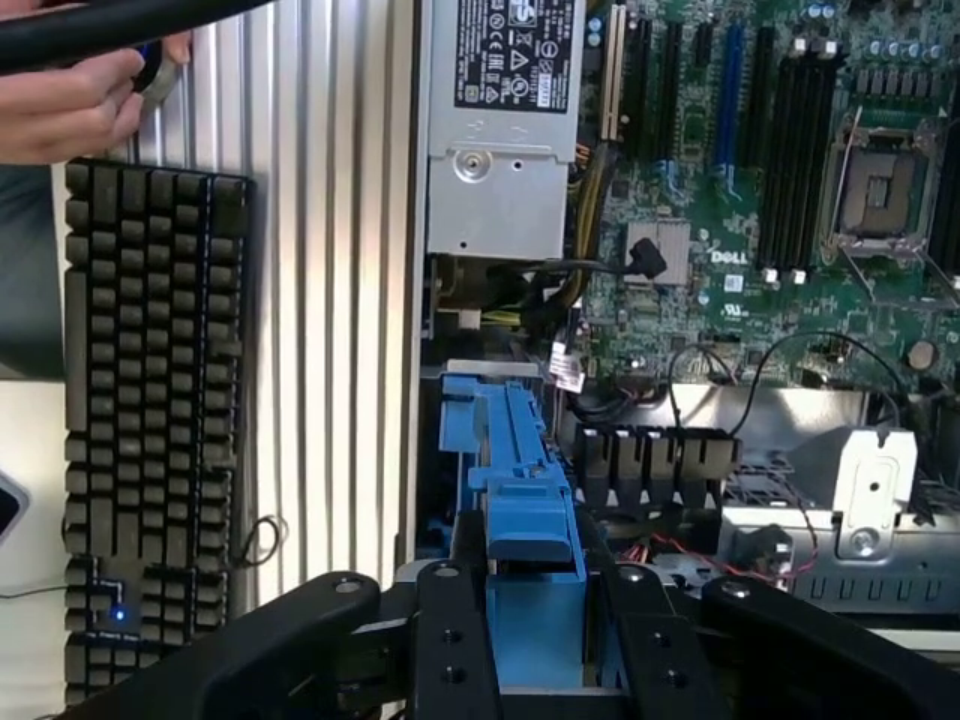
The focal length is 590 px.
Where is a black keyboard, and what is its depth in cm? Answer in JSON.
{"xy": [158, 236], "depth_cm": 40.2}
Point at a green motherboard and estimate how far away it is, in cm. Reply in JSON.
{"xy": [791, 183], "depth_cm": 41.1}
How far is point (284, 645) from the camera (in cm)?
8.6
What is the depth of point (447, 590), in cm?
10.1
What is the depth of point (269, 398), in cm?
46.0
